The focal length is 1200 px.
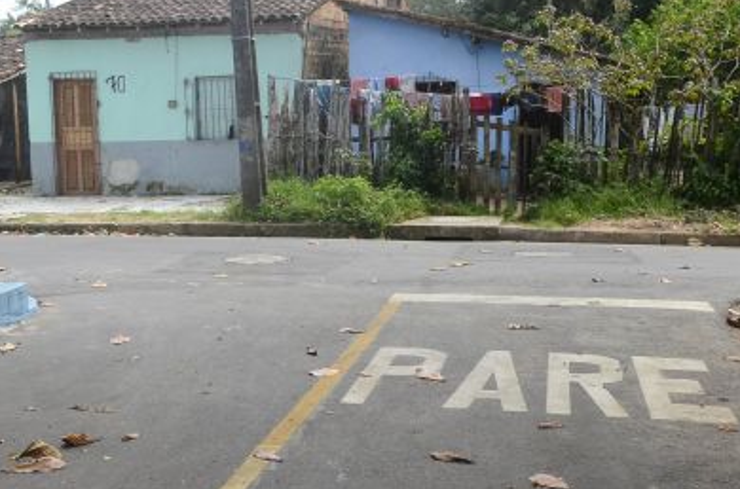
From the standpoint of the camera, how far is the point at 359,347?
867 cm

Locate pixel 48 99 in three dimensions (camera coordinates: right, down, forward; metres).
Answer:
(-7.08, -3.18, 26.73)

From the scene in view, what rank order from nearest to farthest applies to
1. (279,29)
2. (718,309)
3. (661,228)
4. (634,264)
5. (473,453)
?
1. (473,453)
2. (718,309)
3. (634,264)
4. (661,228)
5. (279,29)

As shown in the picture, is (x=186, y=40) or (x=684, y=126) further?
(x=186, y=40)

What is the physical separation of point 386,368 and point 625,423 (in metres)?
1.86

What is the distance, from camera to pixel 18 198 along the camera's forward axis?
2666 centimetres

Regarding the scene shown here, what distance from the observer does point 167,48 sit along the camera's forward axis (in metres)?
25.8

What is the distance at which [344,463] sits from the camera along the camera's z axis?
5.85 metres

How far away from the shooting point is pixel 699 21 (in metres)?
19.1

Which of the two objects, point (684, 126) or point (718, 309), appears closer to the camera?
point (718, 309)

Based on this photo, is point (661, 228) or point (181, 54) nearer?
point (661, 228)

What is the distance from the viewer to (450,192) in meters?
20.2

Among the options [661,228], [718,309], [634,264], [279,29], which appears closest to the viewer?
[718,309]

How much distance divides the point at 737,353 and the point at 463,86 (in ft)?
74.3

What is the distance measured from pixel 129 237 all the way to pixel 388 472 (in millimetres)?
12860

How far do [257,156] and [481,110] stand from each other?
382cm

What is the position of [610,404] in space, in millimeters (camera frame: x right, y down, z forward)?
(1430, 955, 7071)

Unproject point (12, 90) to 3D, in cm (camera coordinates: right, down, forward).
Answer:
(-949, -408, 3223)

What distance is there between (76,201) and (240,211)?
666 centimetres

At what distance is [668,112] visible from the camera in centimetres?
1930

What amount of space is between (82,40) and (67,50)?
1.51 ft

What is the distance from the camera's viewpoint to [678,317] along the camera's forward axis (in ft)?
33.1

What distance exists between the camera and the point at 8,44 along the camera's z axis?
32605 mm
